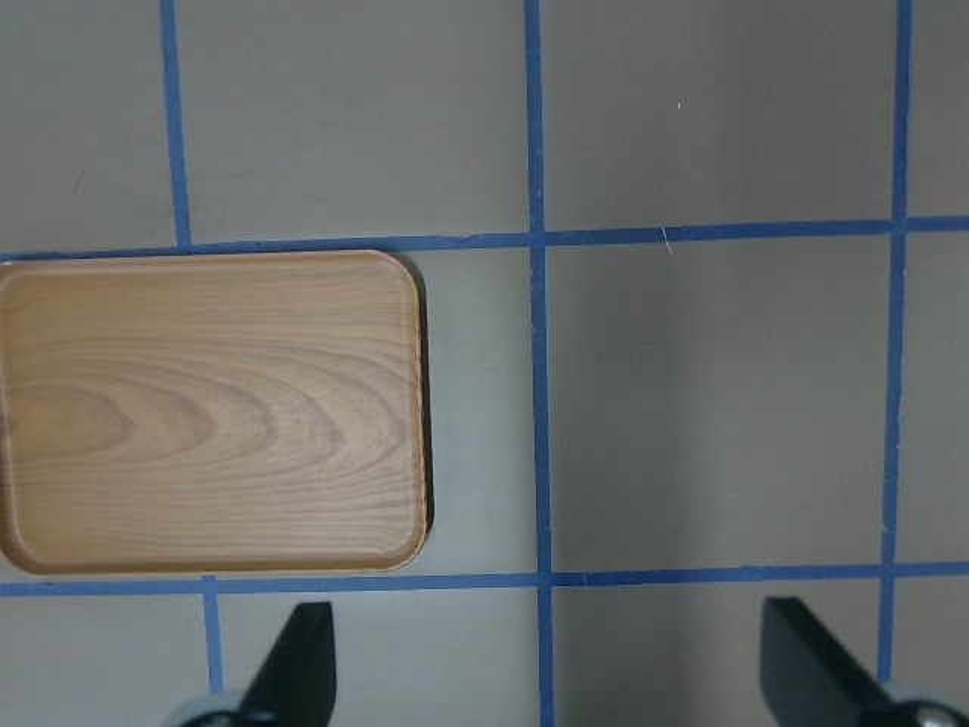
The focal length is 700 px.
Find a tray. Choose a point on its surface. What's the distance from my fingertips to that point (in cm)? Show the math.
Where the fingertips would meet: at (542, 617), depth ≈ 16.0 cm
Tray: at (214, 412), depth ≈ 49.6 cm
Ahead = object depth - fingertip depth = 49.6 - 16.0 = 33.6 cm
Right of the fingertips ≈ -20.8 cm
Down from the fingertips ≈ -2.3 cm
Total distance = sqrt(ahead^2 + right^2 + down^2) = sqrt(33.6^2 + (-20.8)^2 + (-2.3)^2) = 39.6 cm
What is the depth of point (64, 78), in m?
0.48
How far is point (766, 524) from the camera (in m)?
0.49
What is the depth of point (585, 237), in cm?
47.8
